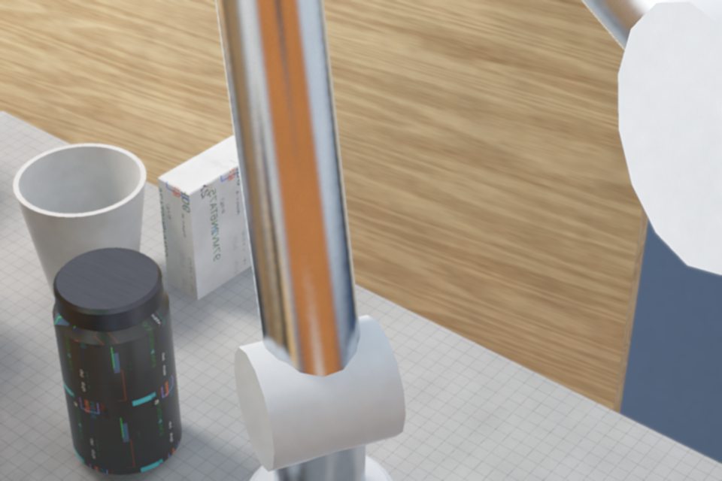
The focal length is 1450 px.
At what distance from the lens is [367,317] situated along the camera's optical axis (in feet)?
2.350

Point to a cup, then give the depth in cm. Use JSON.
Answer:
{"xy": [80, 192], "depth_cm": 95.1}

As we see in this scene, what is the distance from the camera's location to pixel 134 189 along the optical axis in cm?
93.2

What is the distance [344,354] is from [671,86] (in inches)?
14.95

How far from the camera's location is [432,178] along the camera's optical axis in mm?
1225

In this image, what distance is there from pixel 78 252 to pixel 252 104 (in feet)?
0.969

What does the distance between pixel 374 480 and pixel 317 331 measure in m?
0.125

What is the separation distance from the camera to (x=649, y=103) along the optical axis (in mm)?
334

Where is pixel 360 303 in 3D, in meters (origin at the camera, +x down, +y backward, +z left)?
(0.041, -0.937, 0.000)

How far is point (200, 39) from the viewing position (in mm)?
1282

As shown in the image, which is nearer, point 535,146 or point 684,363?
point 535,146

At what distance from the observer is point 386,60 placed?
1.185m

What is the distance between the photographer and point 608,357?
1.227m

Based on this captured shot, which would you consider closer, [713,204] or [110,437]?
[713,204]

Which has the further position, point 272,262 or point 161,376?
point 161,376

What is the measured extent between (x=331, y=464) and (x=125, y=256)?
0.165 m

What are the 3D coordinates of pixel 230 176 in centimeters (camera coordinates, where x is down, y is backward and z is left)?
(-4.0, -91.2, 8.2)

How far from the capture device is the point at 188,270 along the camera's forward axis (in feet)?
3.047
